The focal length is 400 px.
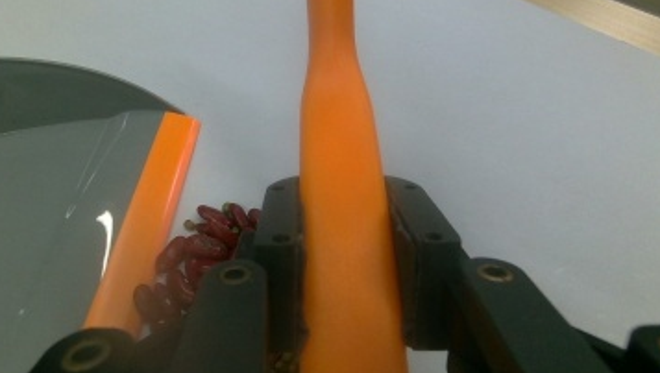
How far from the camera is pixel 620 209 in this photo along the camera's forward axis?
19.5cm

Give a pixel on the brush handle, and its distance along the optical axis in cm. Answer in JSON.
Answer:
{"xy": [341, 242], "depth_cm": 8.9}

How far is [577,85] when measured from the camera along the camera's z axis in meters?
0.245

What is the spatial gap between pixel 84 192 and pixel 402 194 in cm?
14.2

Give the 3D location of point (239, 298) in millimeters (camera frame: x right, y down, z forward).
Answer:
(-15, 18, 64)

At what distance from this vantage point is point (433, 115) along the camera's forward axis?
8.52 inches

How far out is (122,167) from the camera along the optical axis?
0.176 meters

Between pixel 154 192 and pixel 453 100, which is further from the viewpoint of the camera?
pixel 453 100

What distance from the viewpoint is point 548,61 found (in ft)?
0.836

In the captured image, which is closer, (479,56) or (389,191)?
(389,191)

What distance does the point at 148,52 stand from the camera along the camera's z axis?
0.719 feet

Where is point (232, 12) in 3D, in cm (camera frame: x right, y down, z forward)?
(-6.2, -11.0, 24.9)

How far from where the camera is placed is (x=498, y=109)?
0.225 m

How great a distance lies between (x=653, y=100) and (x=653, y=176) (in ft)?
0.205

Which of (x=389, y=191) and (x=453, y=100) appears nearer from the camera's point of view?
(x=389, y=191)

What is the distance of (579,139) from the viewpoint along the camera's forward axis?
0.219 meters

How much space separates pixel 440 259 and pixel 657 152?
0.210 meters

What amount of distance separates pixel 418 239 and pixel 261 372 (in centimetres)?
4.0
